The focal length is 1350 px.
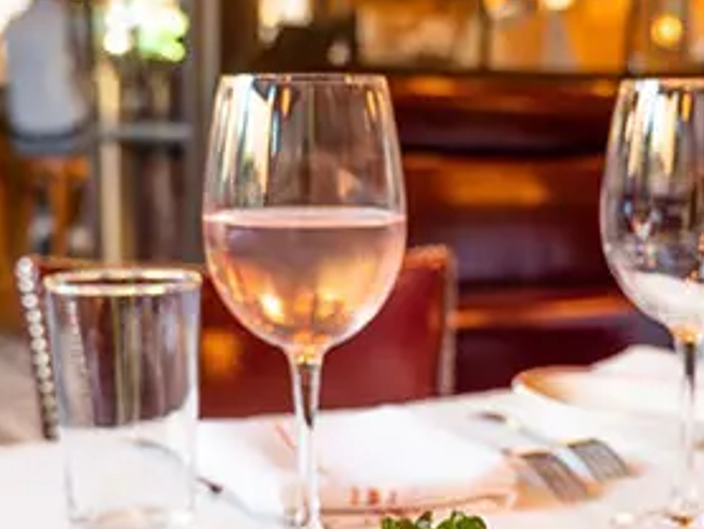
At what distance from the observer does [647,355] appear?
118 centimetres

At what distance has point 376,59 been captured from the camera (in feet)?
22.8

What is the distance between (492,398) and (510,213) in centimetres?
208

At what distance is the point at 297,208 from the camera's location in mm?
688

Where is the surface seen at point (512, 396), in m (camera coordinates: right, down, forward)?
(0.12, 0.10, 1.03)

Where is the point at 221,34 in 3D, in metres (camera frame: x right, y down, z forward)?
(-0.41, -0.73, 4.38)

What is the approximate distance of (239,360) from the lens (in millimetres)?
1344

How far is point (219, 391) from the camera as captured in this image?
1.34 meters

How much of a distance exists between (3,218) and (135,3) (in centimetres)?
201

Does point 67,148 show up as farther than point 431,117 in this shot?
Yes

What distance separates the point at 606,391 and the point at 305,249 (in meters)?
0.37

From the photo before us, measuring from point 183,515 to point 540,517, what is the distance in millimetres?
202

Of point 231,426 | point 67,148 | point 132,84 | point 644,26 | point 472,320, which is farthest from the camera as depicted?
point 644,26

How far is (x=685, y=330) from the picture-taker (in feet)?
2.44

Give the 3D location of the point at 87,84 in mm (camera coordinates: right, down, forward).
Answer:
(-1011, -683, 5282)

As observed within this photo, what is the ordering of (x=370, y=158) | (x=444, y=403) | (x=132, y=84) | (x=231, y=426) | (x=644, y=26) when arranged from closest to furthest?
(x=370, y=158), (x=231, y=426), (x=444, y=403), (x=132, y=84), (x=644, y=26)

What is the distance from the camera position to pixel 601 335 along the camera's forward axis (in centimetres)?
301

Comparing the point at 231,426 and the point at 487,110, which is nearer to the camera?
the point at 231,426

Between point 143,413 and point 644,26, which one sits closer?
point 143,413

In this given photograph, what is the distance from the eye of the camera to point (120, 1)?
16.2 ft

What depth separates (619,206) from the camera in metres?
0.73

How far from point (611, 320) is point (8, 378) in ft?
9.77

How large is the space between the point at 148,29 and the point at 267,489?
424cm
